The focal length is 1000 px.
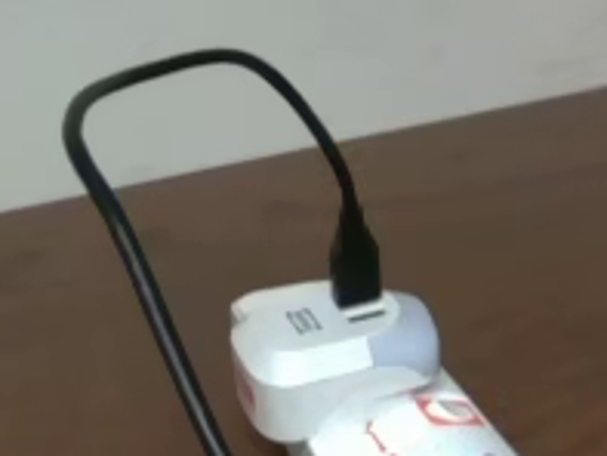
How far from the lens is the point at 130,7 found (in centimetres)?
58.8

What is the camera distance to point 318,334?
0.344m

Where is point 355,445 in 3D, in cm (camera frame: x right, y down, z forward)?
(1.7, 7.3, 33.9)

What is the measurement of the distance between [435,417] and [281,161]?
1.011ft

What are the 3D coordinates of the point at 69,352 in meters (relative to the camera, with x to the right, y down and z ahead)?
(-0.108, 0.057, 0.450)

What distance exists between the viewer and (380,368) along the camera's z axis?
34.4cm

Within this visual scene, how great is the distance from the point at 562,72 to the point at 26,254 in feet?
1.207

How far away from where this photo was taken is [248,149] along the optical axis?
25.44 inches

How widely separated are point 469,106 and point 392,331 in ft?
1.191

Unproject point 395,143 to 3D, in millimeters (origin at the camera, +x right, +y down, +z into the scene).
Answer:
(54, -51, 654)

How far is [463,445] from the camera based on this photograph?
338mm

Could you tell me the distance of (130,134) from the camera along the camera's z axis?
0.616 meters

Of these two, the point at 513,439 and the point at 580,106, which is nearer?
the point at 513,439

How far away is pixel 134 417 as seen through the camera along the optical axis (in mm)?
401

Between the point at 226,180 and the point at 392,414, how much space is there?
0.963ft

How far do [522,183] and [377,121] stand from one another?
0.396ft

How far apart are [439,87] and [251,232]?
0.191 m

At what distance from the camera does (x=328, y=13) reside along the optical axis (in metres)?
0.629

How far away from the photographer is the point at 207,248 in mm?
535
